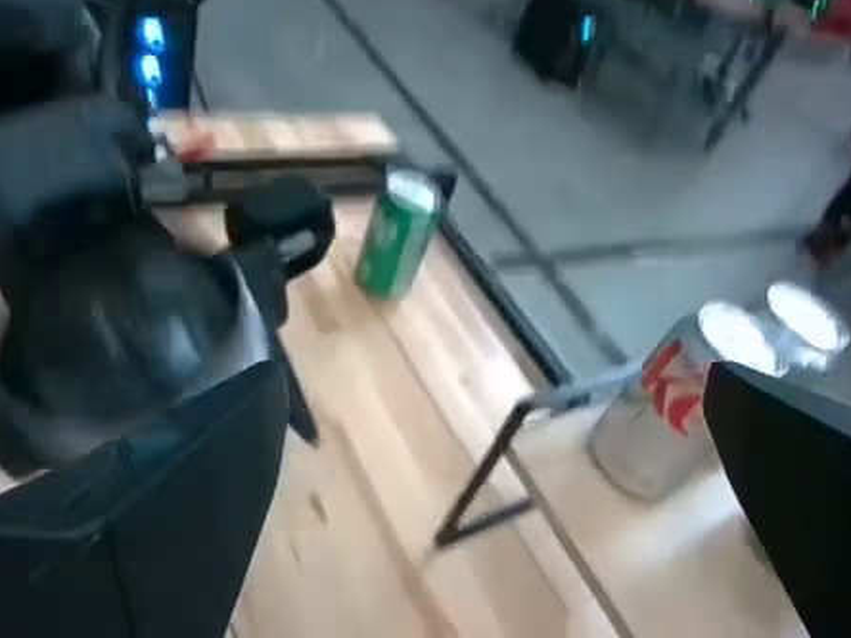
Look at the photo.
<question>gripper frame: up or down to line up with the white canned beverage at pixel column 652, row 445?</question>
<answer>down</answer>
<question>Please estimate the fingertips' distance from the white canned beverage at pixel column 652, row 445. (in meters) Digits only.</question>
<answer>0.283</answer>
